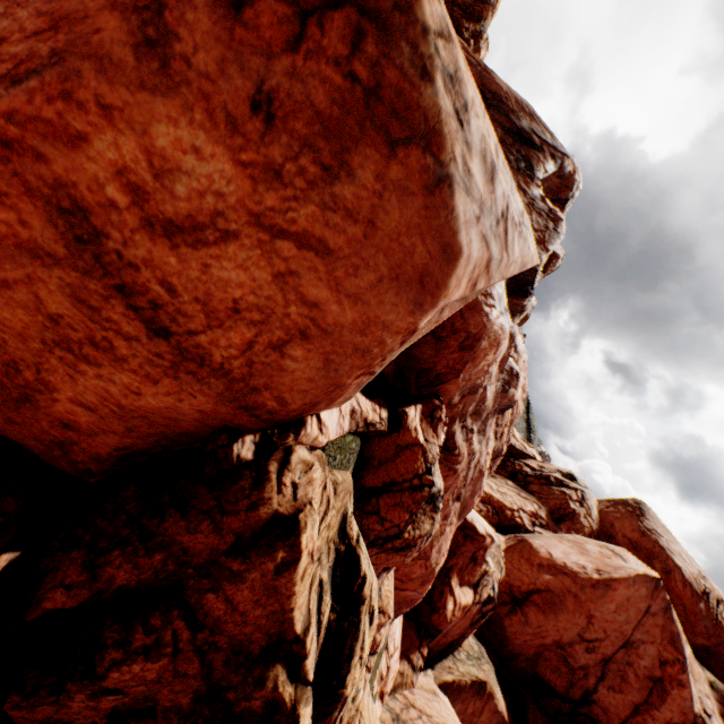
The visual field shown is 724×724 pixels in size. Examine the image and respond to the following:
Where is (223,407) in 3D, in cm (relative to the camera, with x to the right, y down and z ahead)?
(-95, 31, 248)

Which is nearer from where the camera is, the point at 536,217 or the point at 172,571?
the point at 172,571

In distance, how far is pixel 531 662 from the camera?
23.8 metres

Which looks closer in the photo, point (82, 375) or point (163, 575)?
point (82, 375)

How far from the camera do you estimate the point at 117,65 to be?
66.1 inches

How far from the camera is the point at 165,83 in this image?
169 cm

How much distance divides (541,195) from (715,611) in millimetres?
46126

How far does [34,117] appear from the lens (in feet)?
5.67

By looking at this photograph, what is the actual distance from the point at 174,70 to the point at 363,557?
161 inches

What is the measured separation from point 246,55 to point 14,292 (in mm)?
1807

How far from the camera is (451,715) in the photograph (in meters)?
14.2

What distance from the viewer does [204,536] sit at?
8.12 ft

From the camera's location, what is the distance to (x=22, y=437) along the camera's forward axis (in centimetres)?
252

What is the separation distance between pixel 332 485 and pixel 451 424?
288 cm

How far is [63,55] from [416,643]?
62.9 ft

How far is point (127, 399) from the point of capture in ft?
7.60

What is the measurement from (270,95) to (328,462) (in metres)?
3.28

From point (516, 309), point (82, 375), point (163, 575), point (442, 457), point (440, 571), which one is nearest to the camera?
point (82, 375)

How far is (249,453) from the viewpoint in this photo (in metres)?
2.80

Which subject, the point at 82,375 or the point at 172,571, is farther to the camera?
the point at 172,571

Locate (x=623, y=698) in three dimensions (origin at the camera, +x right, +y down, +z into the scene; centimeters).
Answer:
(1786, 2295, 2469)

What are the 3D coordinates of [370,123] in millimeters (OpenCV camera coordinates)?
(43, -1218, 1852)

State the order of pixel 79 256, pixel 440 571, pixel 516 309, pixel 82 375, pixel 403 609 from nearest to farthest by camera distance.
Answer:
pixel 79 256 < pixel 82 375 < pixel 516 309 < pixel 403 609 < pixel 440 571
